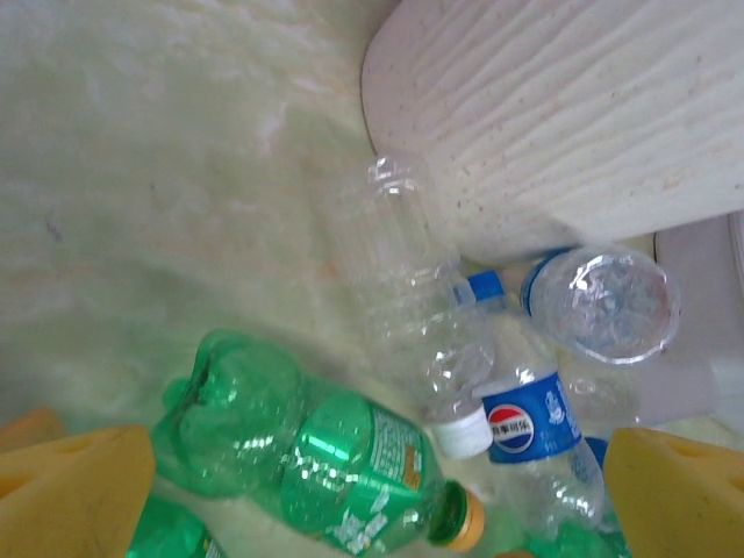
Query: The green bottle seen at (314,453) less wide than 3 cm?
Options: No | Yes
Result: No
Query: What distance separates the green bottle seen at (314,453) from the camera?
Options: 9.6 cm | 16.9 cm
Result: 16.9 cm
